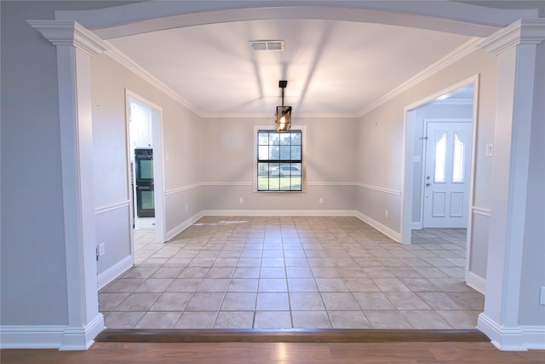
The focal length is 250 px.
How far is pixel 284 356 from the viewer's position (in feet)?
5.21

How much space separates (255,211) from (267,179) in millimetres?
852

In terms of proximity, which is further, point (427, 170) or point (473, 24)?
point (427, 170)

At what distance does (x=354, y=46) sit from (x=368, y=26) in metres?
0.38

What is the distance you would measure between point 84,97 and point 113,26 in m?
0.49

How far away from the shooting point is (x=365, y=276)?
2748mm

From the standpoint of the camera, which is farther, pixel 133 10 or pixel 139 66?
pixel 139 66

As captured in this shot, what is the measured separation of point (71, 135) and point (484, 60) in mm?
3551

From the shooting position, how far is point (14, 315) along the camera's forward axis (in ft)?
5.41

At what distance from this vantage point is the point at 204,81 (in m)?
3.60

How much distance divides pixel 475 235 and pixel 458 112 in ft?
10.7

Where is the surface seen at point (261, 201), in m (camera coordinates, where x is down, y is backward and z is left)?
(0.48, -6.07, 0.26)

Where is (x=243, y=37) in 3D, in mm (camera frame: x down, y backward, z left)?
(-1380, -2346, 280)

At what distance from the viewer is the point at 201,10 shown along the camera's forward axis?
60.2 inches

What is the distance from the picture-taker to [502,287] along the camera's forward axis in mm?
1650

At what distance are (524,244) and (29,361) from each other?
10.7ft

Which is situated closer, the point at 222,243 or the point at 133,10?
the point at 133,10

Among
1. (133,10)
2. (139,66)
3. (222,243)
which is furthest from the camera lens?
(222,243)

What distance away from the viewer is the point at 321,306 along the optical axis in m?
2.15

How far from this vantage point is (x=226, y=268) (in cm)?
297

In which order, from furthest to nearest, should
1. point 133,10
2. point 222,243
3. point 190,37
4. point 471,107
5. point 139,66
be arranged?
point 471,107 → point 222,243 → point 139,66 → point 190,37 → point 133,10

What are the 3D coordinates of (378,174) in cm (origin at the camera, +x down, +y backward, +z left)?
(-15, -481, -207)

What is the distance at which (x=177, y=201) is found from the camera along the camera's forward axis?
446 cm
